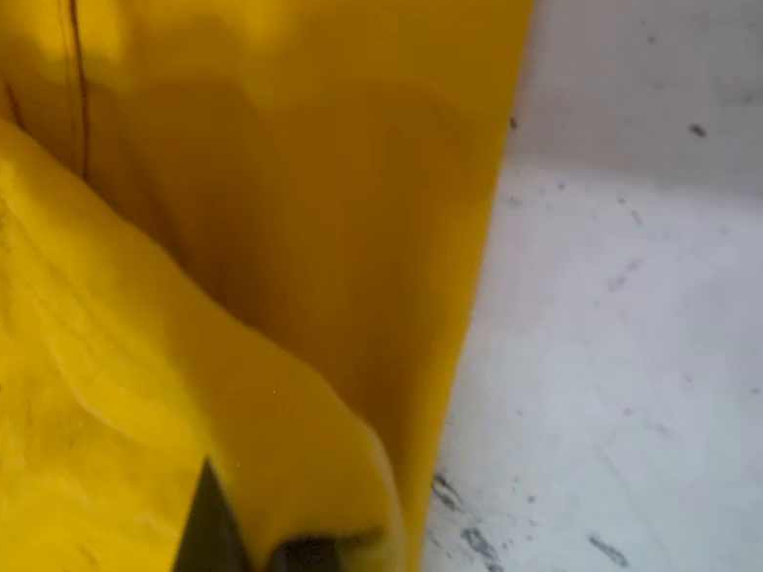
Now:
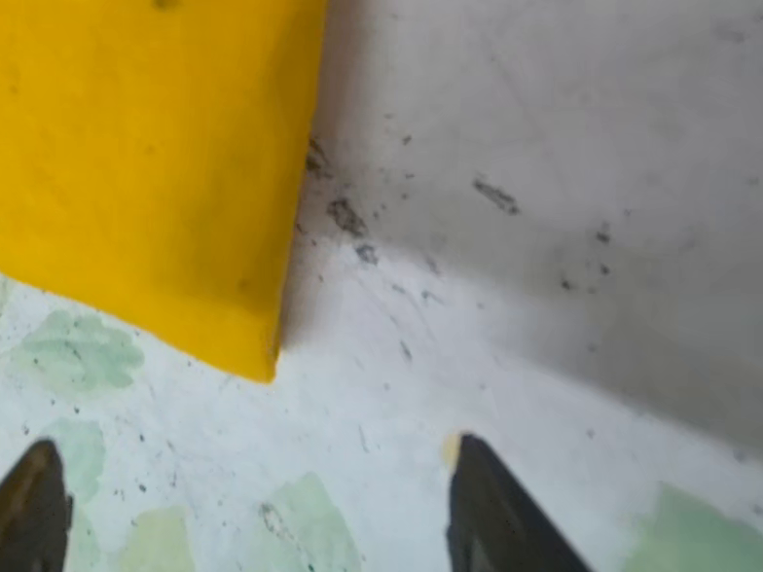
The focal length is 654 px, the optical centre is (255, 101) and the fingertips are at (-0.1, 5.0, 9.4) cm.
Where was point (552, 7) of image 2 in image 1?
[652, 434]
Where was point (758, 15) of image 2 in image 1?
out of view
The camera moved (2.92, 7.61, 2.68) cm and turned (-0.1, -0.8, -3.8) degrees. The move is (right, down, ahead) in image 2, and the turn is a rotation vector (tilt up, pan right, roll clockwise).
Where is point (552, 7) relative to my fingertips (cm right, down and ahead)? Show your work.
In image 1: (652, 434)
Lens distortion: small
With the camera's turn undone = (652, 434) rotated by (0.1, 0.8, 3.8) degrees = (641, 461)
Disparity in y = 461 − 7 = 454 px
Pixels from centre = 461 − 101 = 360 px
Depth = (focal length × move down − pixels from centre × move ahead) / disparity = (654 × 7.61 − 360 × 2.68) / 454 = (4976.94 − 964.8) / 454 = 4012.14 / 454 = 8.8 cm
Right of the camera = (x − centre x) × depth / focal length = (552 − 255) × 8.8 / 654 = 4.0 cm
Down from the camera = (y − centre y) × depth / focal length = (7 − 101) × 8.8 / 654 = -1.3 cm
Offset = (right, down, depth) − fingertips = (4.0, -1.3, 8.8) − (-0.1, 5.0, 9.4) = (4.1, -6.3, -0.6) cm
Between the fingers? no
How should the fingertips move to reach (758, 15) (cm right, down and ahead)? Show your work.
In image 1: out of view, so can't triangulate
Depth ≈ 8.4 cm
Right of the camera = (x − centre x) × depth / focal length = (758 − 255) × 8.4 / 654 = 6.5 cm
Down from the camera = (y − centre y) × depth / focal length = (15 − 101) × 8.4 / 654 = -1.1 cm
Offset = (right, down, depth) − fingertips = (6.5, -1.1, 8.4) − (-0.1, 5.0, 9.4) = (6.6, -6.1, -1.0) cm
Between the fingers? no
